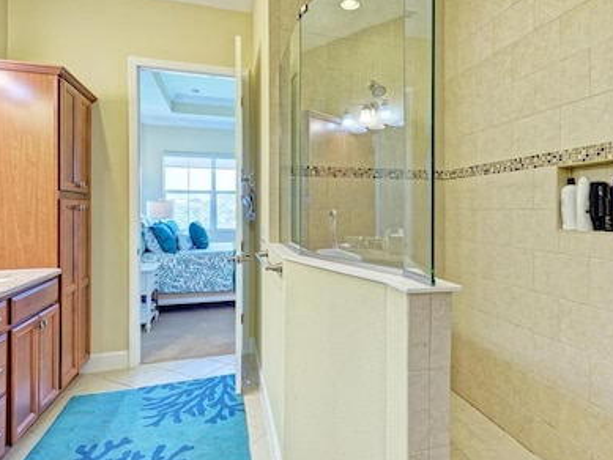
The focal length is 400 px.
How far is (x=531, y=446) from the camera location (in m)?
1.88

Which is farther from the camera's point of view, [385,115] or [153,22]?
[153,22]

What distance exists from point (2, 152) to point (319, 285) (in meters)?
2.11

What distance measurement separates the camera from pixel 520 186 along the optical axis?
191cm

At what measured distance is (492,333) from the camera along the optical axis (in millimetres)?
2148

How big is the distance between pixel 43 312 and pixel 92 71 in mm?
1752

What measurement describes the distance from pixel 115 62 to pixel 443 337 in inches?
122

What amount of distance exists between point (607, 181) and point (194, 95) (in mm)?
5585

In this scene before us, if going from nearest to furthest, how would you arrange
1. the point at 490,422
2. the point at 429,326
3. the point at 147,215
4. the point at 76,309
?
the point at 429,326, the point at 490,422, the point at 76,309, the point at 147,215

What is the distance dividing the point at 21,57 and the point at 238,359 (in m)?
2.59

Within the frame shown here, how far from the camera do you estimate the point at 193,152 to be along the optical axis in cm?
708

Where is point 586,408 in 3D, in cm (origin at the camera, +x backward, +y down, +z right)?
(-159, 74, 118)

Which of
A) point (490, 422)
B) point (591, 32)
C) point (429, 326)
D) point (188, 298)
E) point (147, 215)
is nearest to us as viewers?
point (429, 326)

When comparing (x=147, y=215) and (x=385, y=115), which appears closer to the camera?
(x=385, y=115)

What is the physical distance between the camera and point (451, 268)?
8.28 feet

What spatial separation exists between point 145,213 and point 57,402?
4.35 metres

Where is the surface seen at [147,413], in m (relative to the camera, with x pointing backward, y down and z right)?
(-2.50, 1.06, -0.91)

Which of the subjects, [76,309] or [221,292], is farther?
[221,292]

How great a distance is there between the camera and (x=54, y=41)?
2.95 metres

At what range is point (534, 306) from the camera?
6.09ft

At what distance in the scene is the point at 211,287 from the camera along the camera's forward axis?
4809mm

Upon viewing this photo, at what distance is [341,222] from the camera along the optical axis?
6.76 feet

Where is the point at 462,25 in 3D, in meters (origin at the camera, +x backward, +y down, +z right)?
(-2.32, -1.28, 0.99)
